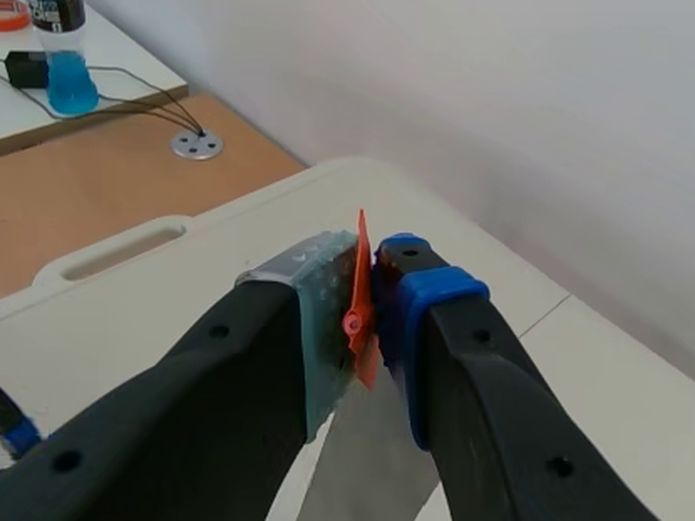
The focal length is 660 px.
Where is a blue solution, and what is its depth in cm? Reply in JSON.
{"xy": [72, 91], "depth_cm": 95.9}
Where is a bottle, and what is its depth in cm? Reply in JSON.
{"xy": [57, 7], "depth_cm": 86.2}
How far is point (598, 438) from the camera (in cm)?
48.4
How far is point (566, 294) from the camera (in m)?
0.590
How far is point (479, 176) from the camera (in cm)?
79.5
